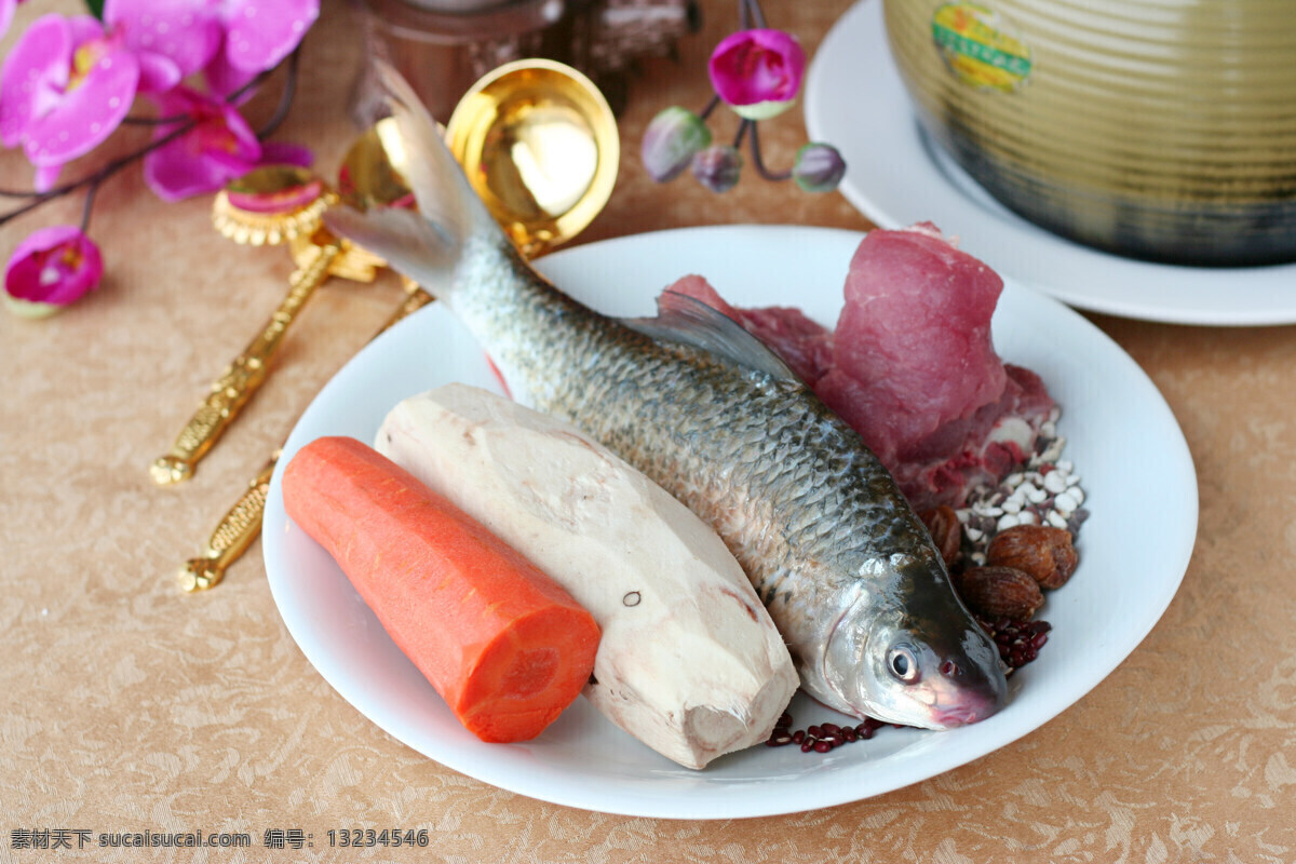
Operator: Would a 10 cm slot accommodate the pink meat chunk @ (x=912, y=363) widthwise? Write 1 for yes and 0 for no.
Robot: 1
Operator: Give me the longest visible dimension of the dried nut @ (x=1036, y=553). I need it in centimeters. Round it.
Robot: about 3 cm
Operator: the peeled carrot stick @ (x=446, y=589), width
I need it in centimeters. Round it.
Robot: about 4 cm
